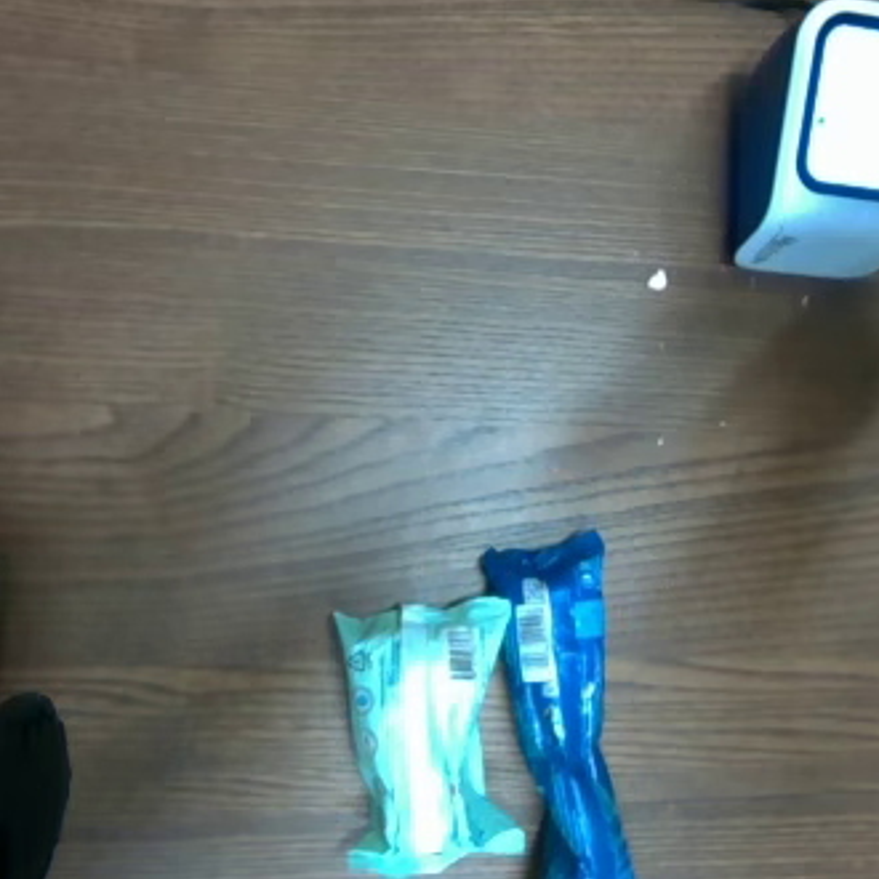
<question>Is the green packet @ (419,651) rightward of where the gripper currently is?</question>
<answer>Nope</answer>
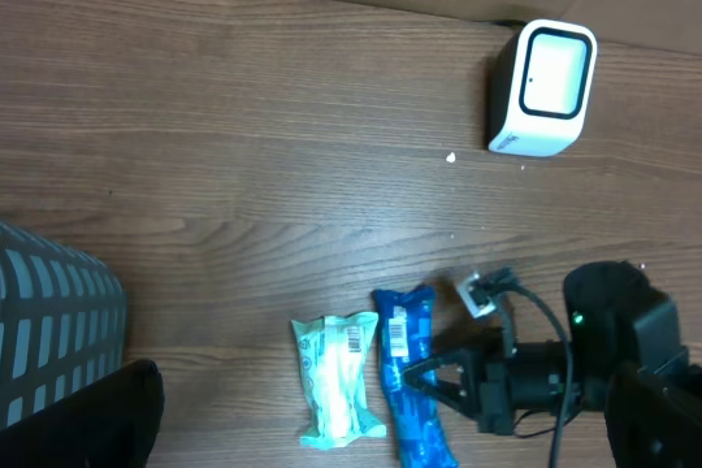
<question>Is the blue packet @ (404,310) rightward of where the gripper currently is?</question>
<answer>Yep</answer>
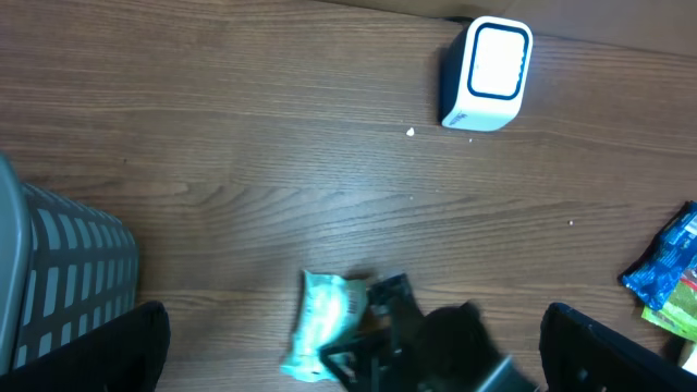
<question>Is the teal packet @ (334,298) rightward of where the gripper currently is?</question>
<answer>Nope</answer>
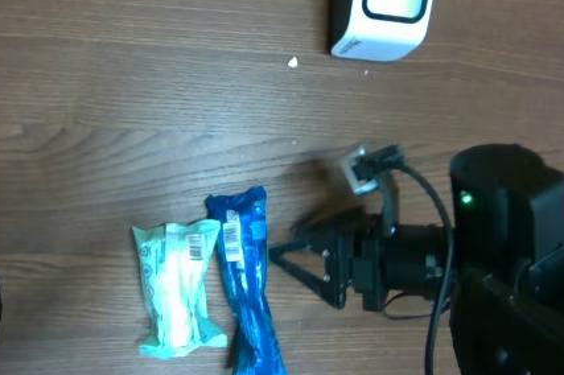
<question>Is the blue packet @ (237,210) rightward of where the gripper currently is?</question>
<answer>Yep</answer>
